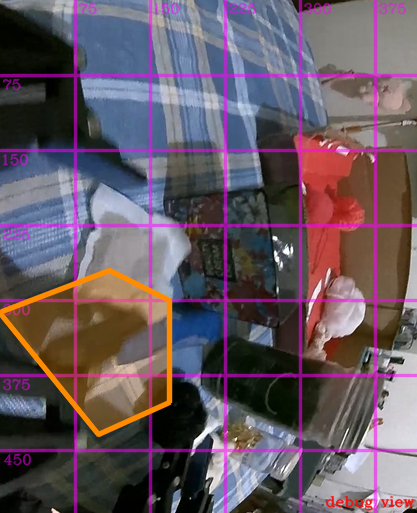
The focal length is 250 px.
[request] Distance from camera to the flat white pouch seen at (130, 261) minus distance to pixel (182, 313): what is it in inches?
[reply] -1.1 inches
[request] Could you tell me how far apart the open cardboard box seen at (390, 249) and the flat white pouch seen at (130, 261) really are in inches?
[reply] 16.5 inches
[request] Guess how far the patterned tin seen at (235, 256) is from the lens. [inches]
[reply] 4.6 inches
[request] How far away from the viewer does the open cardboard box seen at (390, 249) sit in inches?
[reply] 13.6 inches
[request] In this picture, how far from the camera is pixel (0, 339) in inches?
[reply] 3.0 inches
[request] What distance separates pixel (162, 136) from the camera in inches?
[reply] 5.1 inches
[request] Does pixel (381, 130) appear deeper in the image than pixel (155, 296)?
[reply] yes
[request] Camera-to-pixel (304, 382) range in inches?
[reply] 5.2 inches
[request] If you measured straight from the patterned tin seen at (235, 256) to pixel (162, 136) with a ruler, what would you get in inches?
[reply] 3.2 inches
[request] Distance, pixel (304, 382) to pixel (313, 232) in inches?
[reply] 8.3 inches
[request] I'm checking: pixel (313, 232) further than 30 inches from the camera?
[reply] no
